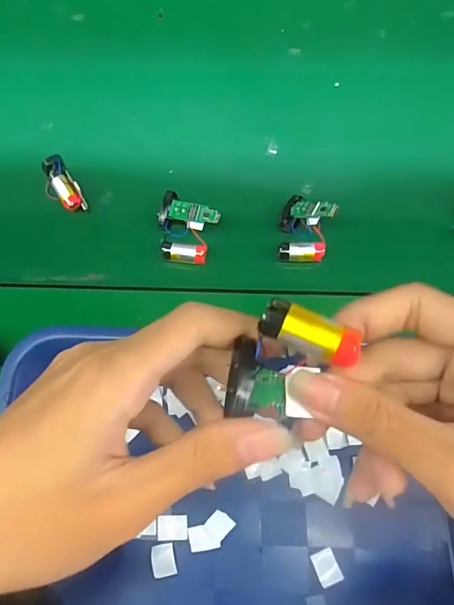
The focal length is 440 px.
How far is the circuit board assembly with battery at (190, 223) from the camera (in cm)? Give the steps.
Endpoints: (193, 202), (173, 261)
Real size: about 5.3 cm
Apparent size = sqrt((193 - 173)^2 + (261 - 202)^2) = 62 px
Depth = focal length * real size / apparent size = 440 * 5.3 / 62 = 37.6 cm
